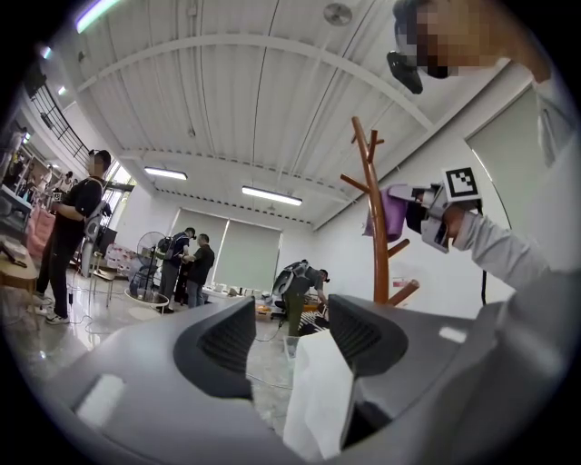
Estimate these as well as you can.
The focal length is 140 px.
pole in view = Yes
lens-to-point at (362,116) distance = 1.3 m
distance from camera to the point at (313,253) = 4.2 m
